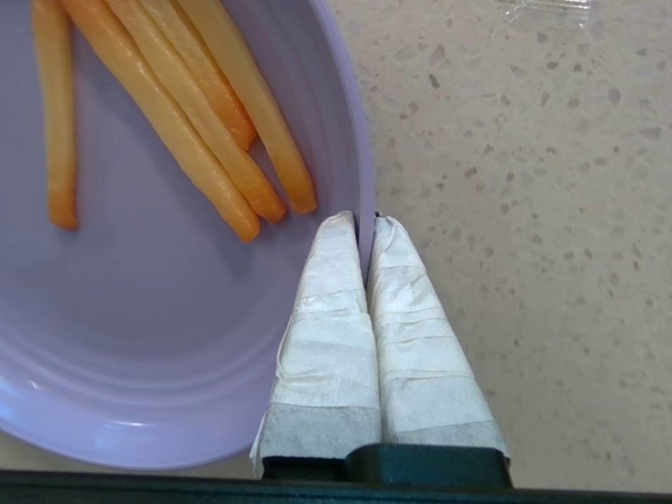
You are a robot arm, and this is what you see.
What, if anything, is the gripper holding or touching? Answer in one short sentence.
The gripper is pinching the rim of the purple dish.
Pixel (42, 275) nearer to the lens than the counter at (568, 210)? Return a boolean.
false
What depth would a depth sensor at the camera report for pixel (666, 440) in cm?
~16.5 cm
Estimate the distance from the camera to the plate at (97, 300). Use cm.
~18.1 cm
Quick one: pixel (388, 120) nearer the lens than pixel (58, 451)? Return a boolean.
true
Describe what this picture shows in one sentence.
A gripper with fingers wrapped in whitish tape grasps the edge of a light purple dish holding several French fries on a speckled, pale surface.
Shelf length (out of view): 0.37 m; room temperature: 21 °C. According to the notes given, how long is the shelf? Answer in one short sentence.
The shelf is 0.37 m long.
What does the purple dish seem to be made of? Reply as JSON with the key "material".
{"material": "plastic"}
